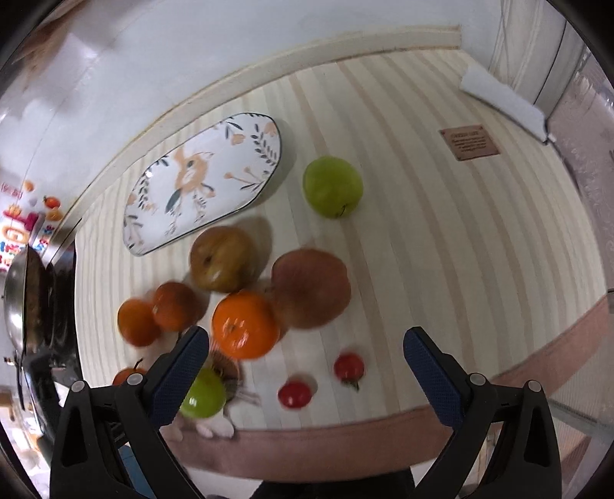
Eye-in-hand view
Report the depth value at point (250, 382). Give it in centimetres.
Approximately 22.0cm.
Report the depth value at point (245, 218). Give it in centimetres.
Approximately 26.1cm.
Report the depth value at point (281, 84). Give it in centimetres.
Approximately 30.4cm.
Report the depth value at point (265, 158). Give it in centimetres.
Approximately 25.8cm.
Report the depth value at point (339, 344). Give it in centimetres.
Approximately 20.7cm.
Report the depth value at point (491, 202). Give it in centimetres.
Approximately 19.0cm.
